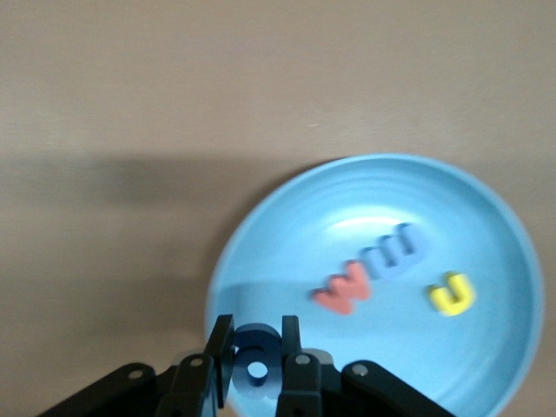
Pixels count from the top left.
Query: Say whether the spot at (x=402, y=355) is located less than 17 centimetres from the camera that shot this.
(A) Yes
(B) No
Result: B
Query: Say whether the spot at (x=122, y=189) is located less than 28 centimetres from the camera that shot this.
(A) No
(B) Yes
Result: B
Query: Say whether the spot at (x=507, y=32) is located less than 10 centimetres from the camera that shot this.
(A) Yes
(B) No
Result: B
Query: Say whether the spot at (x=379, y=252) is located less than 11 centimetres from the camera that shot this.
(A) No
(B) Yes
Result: A
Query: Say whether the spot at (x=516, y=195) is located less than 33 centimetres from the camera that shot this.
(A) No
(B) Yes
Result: B
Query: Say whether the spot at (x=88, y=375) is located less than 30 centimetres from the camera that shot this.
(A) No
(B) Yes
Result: B
